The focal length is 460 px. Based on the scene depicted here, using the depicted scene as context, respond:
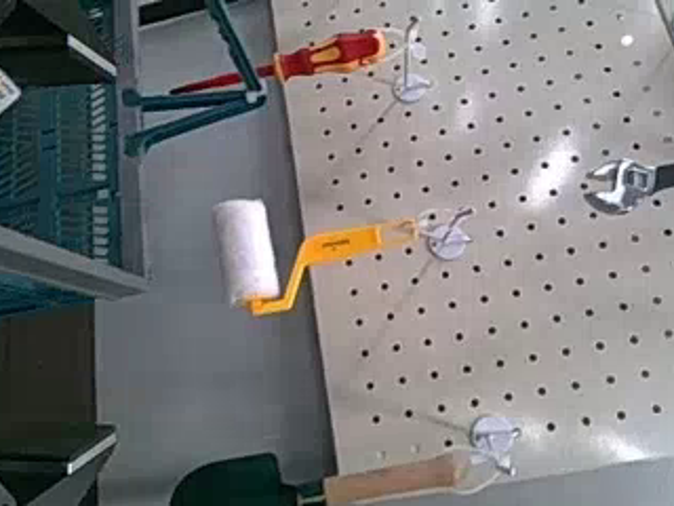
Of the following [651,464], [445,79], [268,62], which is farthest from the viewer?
[268,62]

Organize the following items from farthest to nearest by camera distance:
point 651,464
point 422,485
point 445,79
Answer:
point 445,79 → point 651,464 → point 422,485

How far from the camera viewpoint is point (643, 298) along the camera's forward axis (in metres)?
0.40

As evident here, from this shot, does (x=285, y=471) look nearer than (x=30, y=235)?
No

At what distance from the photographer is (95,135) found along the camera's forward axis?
390mm

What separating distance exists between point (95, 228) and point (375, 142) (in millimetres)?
274

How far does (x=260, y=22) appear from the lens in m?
0.57

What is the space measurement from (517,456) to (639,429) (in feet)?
0.34

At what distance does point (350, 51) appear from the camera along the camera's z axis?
401 millimetres

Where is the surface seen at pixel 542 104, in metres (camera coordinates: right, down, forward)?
(0.206, -0.150, 0.455)

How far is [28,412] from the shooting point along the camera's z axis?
1.349 feet

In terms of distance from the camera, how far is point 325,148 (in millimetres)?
480

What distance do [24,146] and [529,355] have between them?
47.7 cm

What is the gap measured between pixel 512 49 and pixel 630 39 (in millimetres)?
116

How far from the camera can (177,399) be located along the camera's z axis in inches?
18.66

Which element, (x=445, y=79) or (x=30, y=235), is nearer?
(x=30, y=235)

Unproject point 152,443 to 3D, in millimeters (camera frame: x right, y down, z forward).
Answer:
(-190, 197, 467)

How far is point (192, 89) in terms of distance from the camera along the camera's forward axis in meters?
0.42

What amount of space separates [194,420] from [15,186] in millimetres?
273

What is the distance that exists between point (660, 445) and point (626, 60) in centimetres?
36.5

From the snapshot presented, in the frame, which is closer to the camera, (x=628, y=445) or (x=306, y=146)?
(x=628, y=445)

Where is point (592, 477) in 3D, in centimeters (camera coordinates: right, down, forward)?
(22.4, 19.7, 39.2)

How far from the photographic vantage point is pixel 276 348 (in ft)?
1.53
